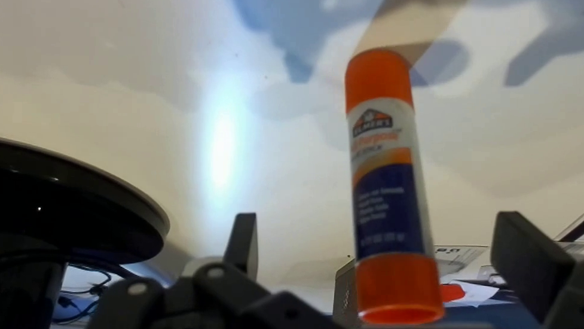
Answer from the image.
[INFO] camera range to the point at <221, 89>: 20.2 cm
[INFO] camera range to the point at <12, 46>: 18.2 cm
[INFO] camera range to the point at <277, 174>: 27.0 cm
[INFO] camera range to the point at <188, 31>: 17.2 cm
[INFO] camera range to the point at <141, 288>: 10.6 cm
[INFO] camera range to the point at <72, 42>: 17.9 cm
